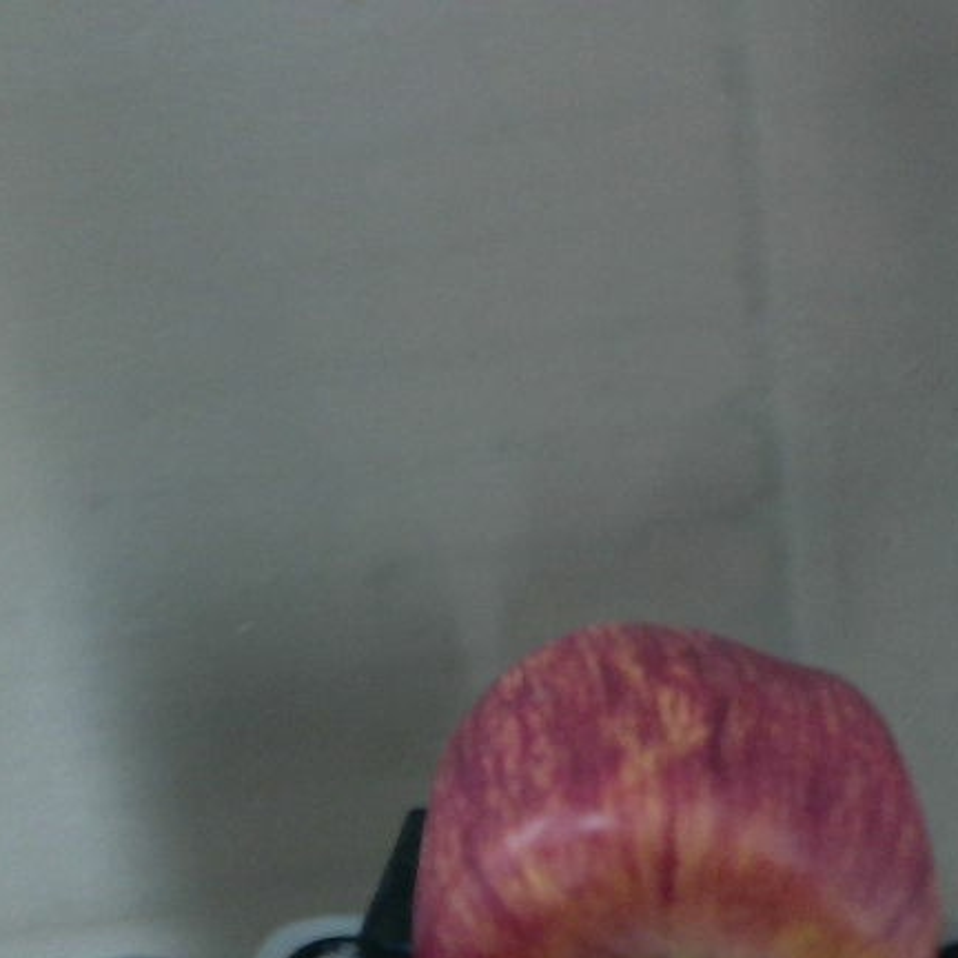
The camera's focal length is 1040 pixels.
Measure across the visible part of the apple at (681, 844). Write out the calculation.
Physical span: about 6.0 cm
Endpoints: (422, 844), (928, 844)
Span in the image = 928 - 422 = 506 px
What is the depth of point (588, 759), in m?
0.106
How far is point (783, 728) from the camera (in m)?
0.109
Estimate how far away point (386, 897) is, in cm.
12.0
